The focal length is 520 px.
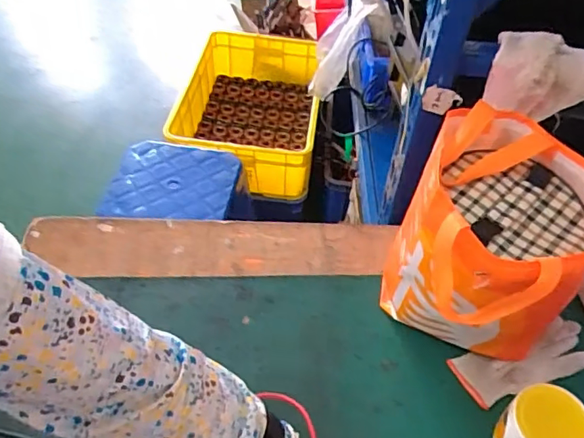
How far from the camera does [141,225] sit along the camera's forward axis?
2.622 feet

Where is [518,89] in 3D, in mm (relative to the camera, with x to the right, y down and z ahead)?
(297, -170, 664)

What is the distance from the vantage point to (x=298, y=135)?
1699 mm

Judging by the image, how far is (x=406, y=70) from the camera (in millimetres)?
1063

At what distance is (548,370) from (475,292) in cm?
22.7

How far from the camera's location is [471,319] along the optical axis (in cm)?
55.0

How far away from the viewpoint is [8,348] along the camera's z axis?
29.3 cm

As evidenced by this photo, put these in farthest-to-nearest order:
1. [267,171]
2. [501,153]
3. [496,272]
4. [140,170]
[267,171] → [140,170] → [501,153] → [496,272]

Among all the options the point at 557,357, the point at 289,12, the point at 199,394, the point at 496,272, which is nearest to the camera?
the point at 199,394

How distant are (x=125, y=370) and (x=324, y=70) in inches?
48.99

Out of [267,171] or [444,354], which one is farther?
[267,171]

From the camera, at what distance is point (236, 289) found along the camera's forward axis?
2.406 ft

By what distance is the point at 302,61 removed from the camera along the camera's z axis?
5.946 feet

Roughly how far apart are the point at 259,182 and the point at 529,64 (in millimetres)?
952

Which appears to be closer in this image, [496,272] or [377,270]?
[496,272]

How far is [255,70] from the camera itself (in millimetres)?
1863

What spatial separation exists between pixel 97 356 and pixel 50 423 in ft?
0.243

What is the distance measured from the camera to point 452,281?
0.556 m

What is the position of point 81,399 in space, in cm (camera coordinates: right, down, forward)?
(-13.5, 11.6, 34.2)

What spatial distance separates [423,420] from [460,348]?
107mm

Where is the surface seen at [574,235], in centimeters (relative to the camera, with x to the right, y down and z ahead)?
(31.6, 1.8, 56.3)

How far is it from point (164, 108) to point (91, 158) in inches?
13.47
